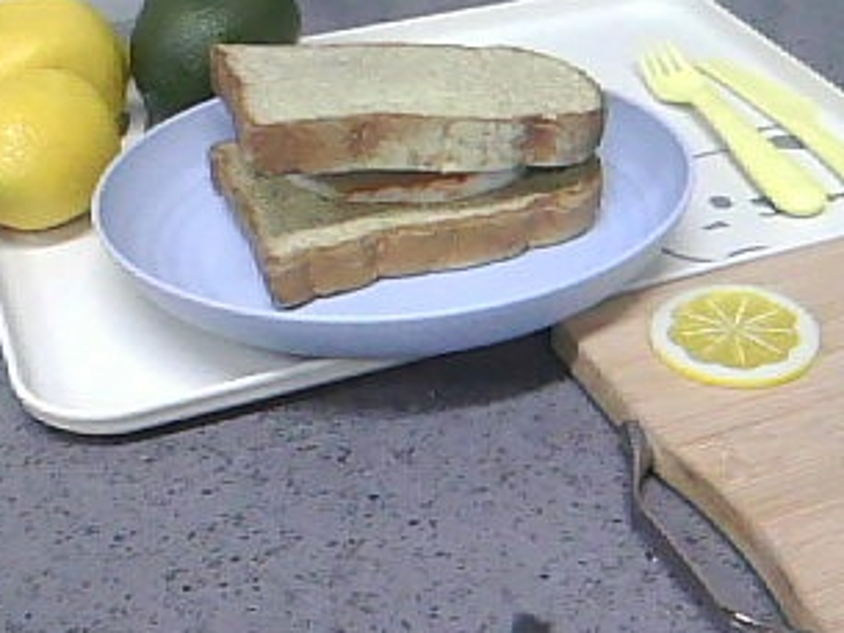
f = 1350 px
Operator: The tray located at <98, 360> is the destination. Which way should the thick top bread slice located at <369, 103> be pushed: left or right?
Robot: left
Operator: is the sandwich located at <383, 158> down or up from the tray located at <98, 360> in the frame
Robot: up
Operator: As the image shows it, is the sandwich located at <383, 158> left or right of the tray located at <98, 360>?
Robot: right
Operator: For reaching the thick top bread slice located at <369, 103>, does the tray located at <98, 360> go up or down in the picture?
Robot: up
